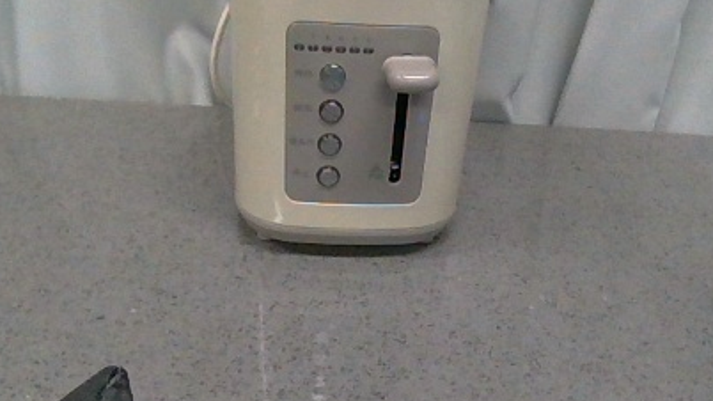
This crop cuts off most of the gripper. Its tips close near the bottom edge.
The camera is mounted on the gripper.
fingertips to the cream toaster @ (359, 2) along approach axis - 32.8 centimetres
